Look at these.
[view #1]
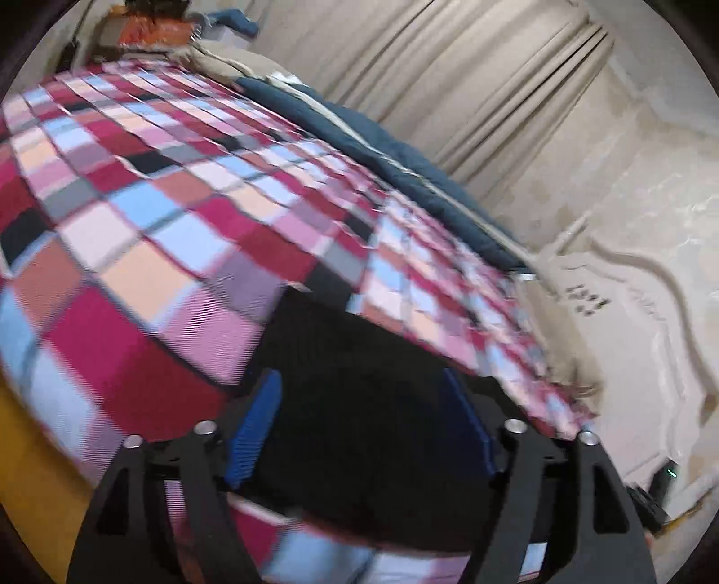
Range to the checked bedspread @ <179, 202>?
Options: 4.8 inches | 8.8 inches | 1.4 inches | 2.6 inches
8.8 inches
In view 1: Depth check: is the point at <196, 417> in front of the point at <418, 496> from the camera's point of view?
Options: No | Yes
Yes
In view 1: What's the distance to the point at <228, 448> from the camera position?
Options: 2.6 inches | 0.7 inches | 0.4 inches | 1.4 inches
2.6 inches
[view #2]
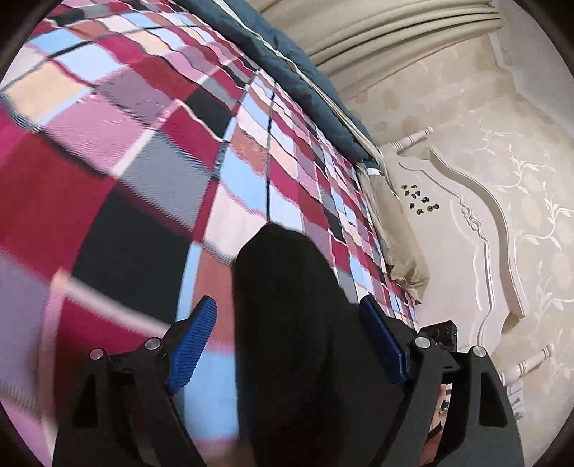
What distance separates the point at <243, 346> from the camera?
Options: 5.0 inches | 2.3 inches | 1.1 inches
5.0 inches
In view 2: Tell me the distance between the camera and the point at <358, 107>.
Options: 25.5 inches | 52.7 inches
52.7 inches
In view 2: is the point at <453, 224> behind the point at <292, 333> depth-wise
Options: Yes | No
Yes
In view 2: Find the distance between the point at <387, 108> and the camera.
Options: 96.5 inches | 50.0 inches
50.0 inches
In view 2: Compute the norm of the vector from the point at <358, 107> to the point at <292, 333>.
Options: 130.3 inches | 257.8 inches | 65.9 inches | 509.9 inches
65.9 inches
